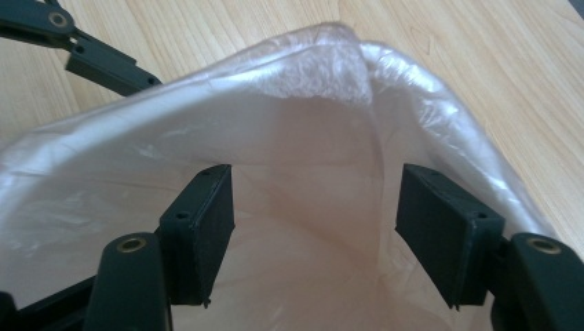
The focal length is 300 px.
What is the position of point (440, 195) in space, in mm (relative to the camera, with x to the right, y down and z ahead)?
(41, 8, 82)

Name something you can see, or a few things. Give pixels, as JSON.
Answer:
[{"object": "bag", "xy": [289, 124]}]

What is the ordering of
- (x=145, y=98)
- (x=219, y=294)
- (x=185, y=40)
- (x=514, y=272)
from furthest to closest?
1. (x=185, y=40)
2. (x=219, y=294)
3. (x=145, y=98)
4. (x=514, y=272)

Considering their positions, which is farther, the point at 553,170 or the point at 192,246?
the point at 553,170

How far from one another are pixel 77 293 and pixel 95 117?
5.7 cm

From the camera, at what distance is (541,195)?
25.6cm

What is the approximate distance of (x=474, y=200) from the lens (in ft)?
0.25

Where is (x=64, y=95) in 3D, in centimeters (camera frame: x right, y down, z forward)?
(-17.5, -5.4, 22.8)

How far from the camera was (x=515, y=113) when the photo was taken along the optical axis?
0.27 meters

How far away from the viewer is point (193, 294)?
74 millimetres

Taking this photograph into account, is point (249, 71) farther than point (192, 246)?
Yes

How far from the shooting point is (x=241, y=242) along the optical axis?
21.8 centimetres

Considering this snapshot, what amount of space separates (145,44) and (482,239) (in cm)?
27.1

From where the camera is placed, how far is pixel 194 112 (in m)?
0.11

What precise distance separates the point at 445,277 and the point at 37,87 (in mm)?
293

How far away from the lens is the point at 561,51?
11.78 inches

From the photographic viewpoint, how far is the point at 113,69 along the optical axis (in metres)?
0.13

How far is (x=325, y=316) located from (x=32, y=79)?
28.9 cm
